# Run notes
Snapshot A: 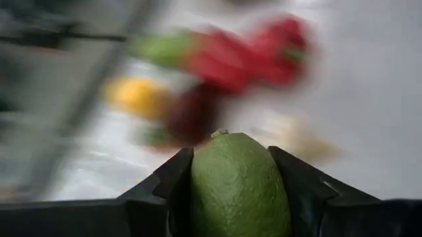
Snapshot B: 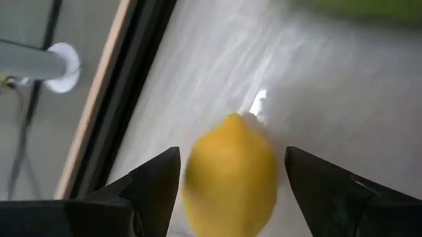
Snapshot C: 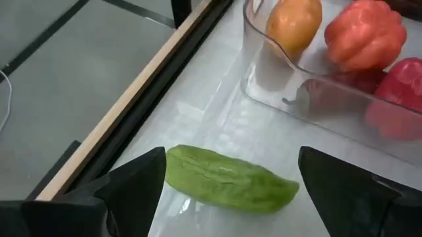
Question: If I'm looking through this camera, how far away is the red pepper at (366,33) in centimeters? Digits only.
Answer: 20.6

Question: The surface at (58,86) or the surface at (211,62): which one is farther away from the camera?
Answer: surface at (58,86)

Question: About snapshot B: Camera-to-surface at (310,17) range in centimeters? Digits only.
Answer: 12.3

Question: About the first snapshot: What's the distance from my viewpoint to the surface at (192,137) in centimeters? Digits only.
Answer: 22.4

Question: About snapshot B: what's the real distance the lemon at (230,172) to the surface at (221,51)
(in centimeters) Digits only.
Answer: 8.4

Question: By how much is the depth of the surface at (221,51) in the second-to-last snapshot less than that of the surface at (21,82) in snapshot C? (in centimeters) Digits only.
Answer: 111.9

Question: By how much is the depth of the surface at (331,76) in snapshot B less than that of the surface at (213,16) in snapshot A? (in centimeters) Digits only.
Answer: 25.1

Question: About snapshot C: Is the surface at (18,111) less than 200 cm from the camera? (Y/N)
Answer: Y

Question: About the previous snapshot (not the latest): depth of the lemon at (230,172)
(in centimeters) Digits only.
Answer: 9.5

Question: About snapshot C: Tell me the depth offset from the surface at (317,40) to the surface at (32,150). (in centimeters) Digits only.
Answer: 83.4

